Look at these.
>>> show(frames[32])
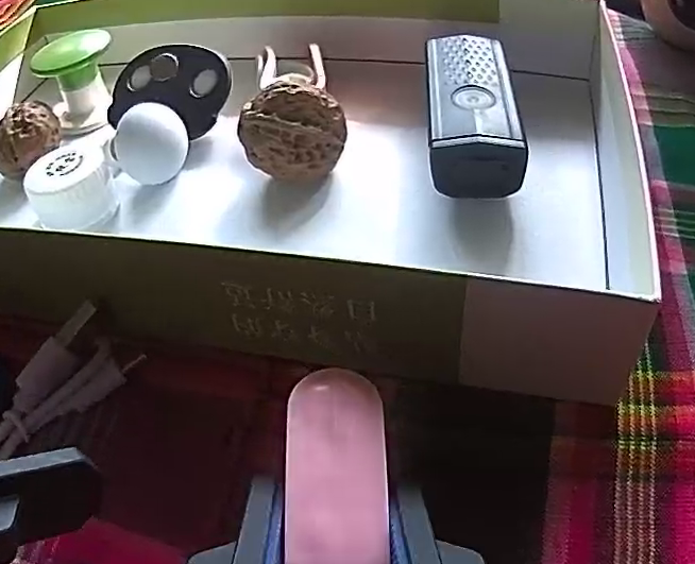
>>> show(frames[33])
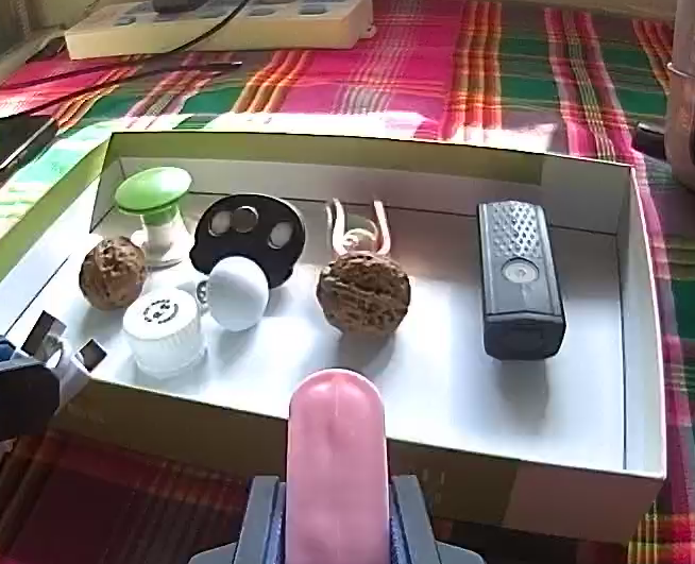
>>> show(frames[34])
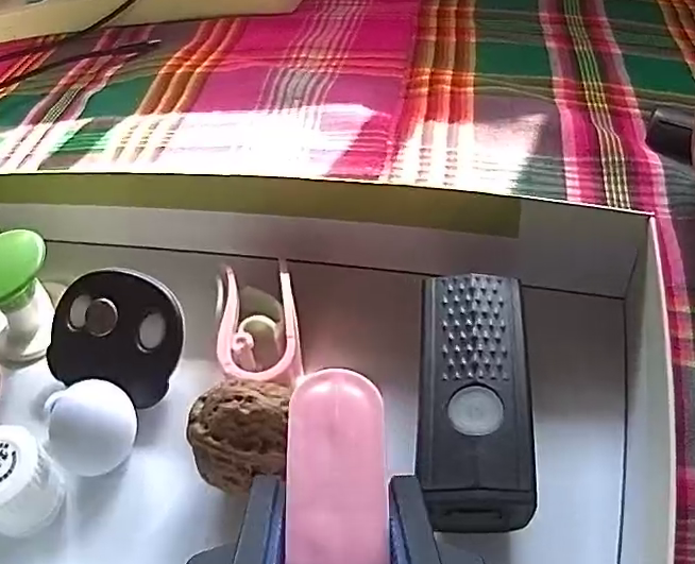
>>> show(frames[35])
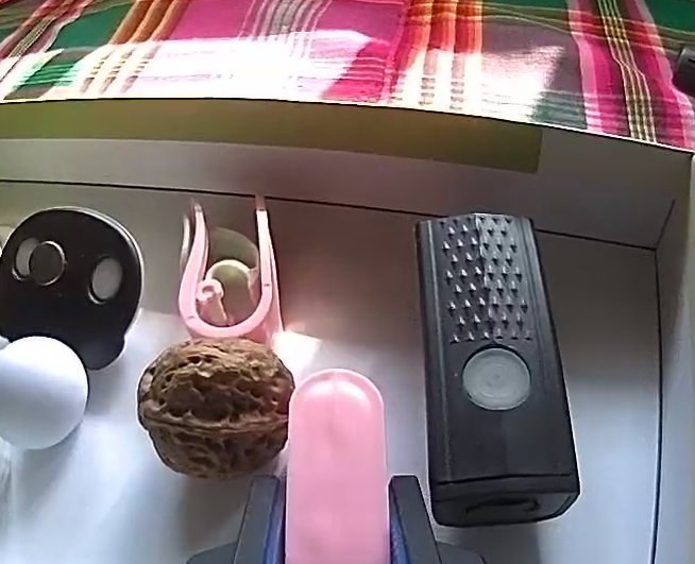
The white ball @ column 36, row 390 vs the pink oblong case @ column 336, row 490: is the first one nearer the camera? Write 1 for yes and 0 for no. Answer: 0
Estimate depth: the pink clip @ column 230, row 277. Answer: 151 mm.
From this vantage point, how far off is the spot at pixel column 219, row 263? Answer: 153 mm.
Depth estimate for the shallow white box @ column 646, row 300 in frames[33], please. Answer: 193 mm.
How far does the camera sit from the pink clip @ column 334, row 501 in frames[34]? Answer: 104 mm.
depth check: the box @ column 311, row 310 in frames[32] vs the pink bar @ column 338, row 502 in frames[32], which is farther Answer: The box.
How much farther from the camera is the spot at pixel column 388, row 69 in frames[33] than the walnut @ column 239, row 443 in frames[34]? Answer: 273 mm.
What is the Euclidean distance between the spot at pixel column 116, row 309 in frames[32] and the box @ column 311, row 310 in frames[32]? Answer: 52 mm.
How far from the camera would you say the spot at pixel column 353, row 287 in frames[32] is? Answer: 126 mm.
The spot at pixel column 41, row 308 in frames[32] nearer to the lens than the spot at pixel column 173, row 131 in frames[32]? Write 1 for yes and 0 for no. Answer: 1
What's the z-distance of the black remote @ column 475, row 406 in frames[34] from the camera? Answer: 146 mm.
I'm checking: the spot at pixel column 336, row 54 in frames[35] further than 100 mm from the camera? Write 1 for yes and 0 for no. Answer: 1
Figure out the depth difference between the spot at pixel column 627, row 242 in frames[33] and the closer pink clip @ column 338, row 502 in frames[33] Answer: 132 mm.
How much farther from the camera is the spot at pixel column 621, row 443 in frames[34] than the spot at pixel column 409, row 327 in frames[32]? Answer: 24 mm.
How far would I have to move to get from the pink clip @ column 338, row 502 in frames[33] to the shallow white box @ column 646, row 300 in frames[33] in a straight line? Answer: 135 mm.
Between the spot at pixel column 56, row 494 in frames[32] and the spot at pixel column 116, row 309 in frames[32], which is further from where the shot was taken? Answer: The spot at pixel column 116, row 309 in frames[32].
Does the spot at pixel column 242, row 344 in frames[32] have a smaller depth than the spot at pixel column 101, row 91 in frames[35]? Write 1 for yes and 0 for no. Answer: 1
